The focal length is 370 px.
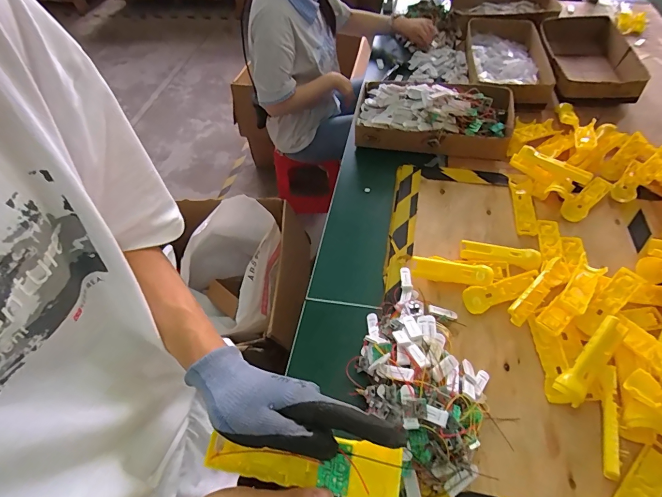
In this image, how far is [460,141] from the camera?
94.3 centimetres

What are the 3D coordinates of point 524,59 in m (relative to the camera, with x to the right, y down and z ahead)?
(0.599, -0.582, 1.124)

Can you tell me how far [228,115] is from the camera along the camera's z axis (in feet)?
7.89

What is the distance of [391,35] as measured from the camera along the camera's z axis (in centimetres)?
137.8

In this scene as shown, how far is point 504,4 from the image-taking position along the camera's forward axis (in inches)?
51.81

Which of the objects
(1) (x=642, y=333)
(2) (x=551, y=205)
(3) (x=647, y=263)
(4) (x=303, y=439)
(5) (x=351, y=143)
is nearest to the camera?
(4) (x=303, y=439)

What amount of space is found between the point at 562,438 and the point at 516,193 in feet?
1.70

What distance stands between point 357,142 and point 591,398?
78.8 centimetres

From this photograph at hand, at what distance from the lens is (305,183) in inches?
69.05

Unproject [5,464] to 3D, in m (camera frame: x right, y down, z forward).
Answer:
(-0.201, 0.133, 0.233)

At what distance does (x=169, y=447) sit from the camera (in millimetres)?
363

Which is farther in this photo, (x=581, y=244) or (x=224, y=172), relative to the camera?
(x=224, y=172)

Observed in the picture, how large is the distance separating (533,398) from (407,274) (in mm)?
306

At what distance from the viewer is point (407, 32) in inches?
52.09

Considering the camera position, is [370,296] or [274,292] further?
[274,292]

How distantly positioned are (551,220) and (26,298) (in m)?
0.87

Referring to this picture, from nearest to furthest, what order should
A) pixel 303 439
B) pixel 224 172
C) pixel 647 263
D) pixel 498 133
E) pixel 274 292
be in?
pixel 303 439
pixel 647 263
pixel 498 133
pixel 274 292
pixel 224 172

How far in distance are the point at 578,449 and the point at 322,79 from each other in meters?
1.23

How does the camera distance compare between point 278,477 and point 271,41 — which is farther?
point 271,41

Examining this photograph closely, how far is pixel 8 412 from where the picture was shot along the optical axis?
0.794 feet

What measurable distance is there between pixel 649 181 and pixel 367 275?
0.65 metres

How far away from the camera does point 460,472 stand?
53.4 centimetres

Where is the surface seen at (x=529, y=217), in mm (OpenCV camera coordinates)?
(438, -69, 803)
